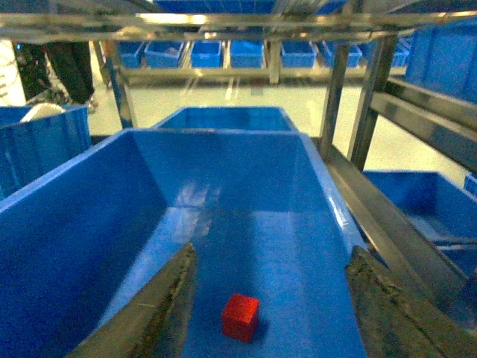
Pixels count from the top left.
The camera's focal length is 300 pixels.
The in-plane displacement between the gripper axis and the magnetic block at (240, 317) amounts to 1.8 cm left and 22.1 cm down.
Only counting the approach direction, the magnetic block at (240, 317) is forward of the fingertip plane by 13.7 cm.
